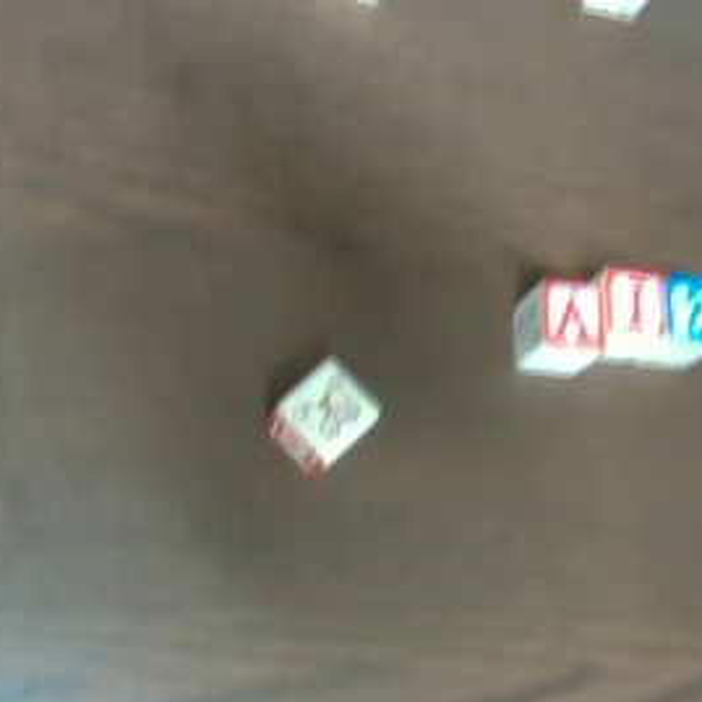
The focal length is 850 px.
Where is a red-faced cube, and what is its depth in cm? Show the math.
Position in the image: (557, 314)
Edges: (559, 280), (559, 374)
Size in the image = 374 − 280 = 94 px
Physical size ≈ 4.2 cm
Distance from the camera = focal length × physical size ÷ size in the image = 850 × 4.2 ÷ 94 = 38.0 cm
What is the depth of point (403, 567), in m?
0.35
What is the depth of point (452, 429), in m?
0.37
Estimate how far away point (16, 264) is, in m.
0.34
